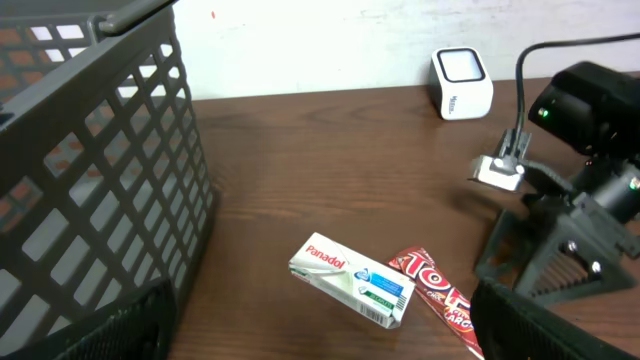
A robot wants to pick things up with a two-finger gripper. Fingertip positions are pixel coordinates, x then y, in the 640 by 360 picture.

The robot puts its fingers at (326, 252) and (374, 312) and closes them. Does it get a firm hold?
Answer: No

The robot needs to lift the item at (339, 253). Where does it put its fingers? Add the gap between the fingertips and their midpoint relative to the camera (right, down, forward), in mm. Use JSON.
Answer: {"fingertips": [[344, 322], [375, 258]], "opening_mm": 83, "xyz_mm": [40, 115, 348]}

